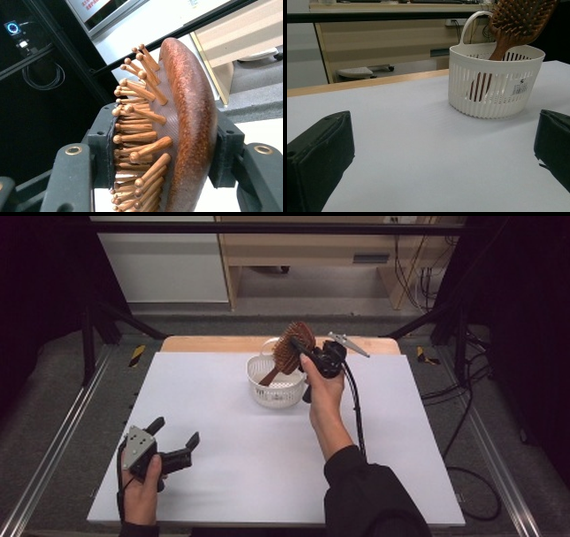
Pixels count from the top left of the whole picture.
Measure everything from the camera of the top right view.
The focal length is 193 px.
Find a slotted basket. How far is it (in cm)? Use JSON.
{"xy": [494, 83], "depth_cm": 28.3}
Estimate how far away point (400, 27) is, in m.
1.37
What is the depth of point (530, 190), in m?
0.20
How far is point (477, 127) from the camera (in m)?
0.30
